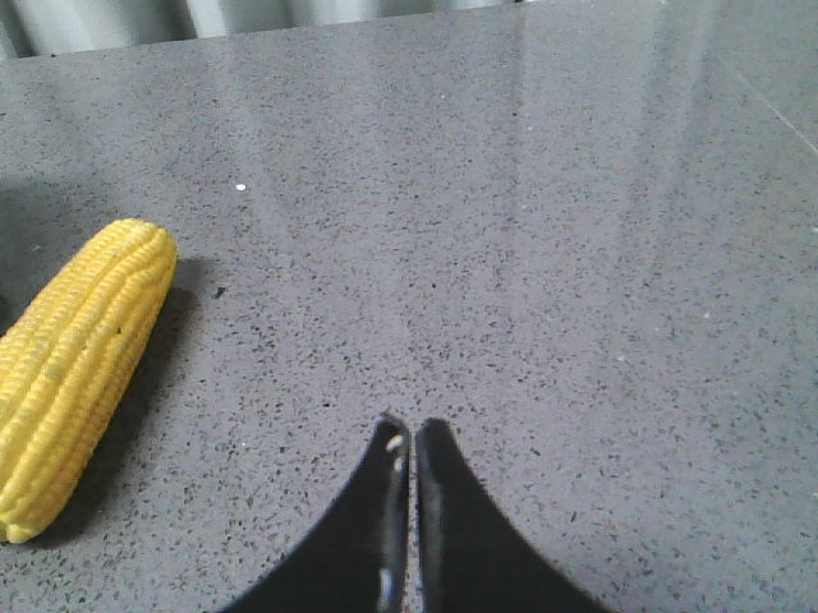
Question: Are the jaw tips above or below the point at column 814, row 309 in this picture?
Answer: below

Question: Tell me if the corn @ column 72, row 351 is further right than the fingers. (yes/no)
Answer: no

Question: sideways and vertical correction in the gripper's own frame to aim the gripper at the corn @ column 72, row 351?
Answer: left by 131 millimeters, down by 36 millimeters

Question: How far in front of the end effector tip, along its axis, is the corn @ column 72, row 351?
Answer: 124 millimeters

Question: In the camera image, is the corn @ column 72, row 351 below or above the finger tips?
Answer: above

